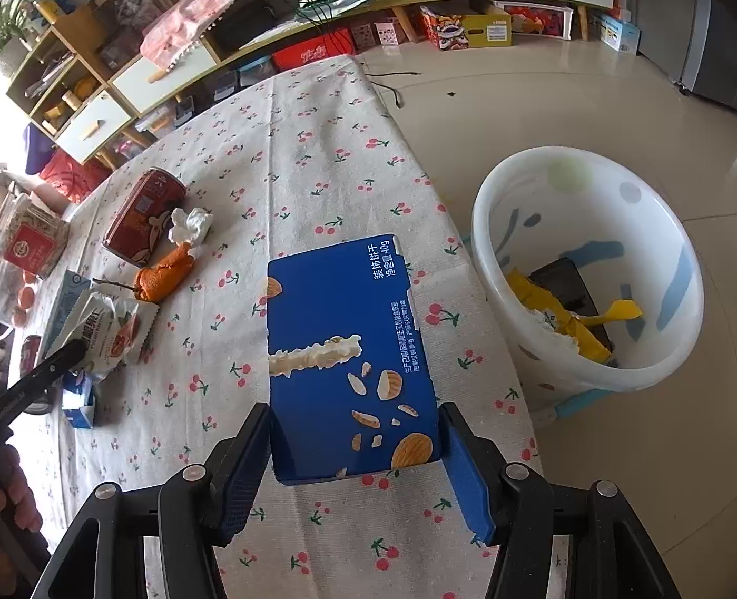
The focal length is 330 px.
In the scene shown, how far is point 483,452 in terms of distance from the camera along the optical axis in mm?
79

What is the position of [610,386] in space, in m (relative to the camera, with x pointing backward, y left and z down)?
(-0.138, -0.135, 0.045)

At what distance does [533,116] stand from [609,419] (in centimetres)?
68.5

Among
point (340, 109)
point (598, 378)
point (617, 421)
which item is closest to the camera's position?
point (598, 378)

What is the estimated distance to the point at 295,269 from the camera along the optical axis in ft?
0.417

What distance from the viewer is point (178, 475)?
0.207 feet

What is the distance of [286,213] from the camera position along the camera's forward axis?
0.221m

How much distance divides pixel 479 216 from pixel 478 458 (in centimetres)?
15.5

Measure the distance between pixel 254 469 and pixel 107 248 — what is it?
246mm

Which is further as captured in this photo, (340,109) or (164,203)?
(340,109)

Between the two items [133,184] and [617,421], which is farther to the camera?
[617,421]

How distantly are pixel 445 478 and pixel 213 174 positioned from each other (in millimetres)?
311

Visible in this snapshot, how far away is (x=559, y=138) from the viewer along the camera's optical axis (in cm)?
59.1

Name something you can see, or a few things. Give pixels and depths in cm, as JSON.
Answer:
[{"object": "blue cardboard biscuit box", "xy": [349, 356], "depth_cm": 11.1}, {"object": "white plastic basin", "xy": [586, 267], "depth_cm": 29.2}]

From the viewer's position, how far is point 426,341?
0.167 m

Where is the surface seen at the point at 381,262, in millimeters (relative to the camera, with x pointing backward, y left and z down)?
(-125, -5, -14)

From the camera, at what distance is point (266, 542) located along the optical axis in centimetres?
13.4

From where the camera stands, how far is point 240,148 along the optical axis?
27.5cm
